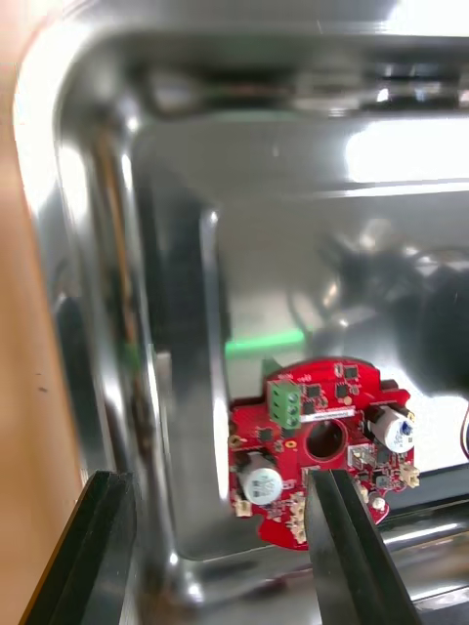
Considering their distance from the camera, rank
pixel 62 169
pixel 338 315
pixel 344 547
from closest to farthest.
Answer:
1. pixel 344 547
2. pixel 62 169
3. pixel 338 315

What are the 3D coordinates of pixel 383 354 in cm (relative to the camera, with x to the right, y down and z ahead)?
(7.4, 2.4, 17.8)

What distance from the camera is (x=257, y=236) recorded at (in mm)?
152

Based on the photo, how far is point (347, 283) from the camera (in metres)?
0.164

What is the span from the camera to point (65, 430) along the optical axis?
0.160m

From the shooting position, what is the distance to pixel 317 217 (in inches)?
6.06

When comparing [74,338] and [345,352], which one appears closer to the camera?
[74,338]

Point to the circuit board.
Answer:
(319, 438)

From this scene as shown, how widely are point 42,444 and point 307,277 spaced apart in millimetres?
131

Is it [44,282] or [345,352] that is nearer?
[44,282]

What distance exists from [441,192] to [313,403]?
0.106 meters

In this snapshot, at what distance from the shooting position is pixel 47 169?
0.104 m

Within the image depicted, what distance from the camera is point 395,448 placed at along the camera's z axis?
16.2cm

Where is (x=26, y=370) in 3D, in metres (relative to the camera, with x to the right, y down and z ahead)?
(-0.078, 0.027, 0.150)

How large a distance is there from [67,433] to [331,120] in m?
0.164

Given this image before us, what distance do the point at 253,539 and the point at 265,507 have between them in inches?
1.44

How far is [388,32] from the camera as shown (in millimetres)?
116

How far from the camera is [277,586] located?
0.190m
